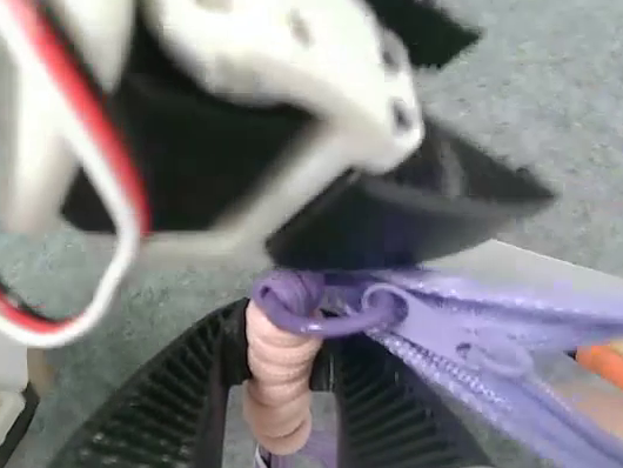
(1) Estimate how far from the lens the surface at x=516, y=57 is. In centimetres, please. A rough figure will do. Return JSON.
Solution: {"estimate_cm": 36}
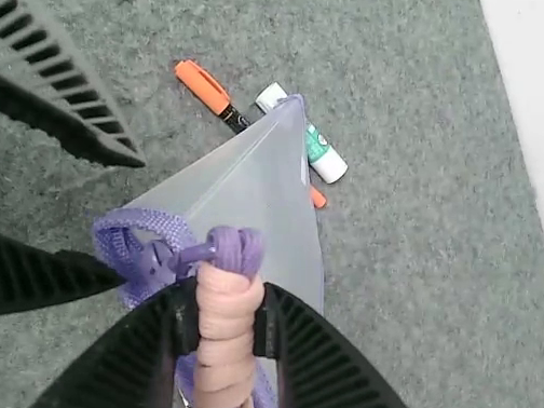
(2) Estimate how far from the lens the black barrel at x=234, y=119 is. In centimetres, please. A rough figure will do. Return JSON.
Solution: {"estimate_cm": 34}
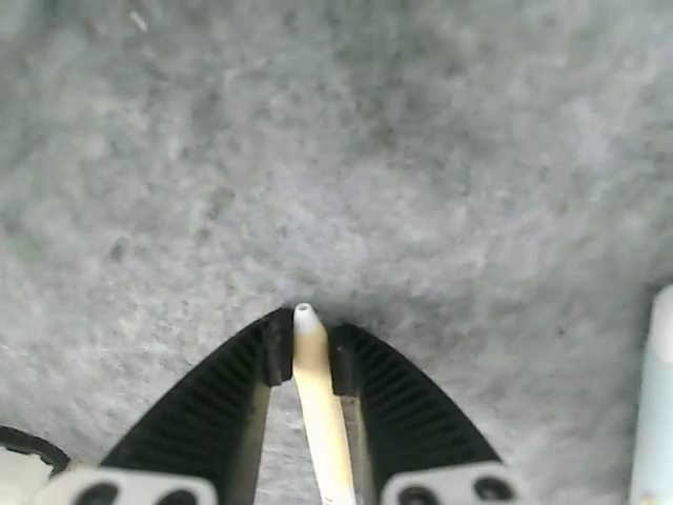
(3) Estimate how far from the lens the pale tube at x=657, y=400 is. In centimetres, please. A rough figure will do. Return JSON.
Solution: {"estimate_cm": 10}
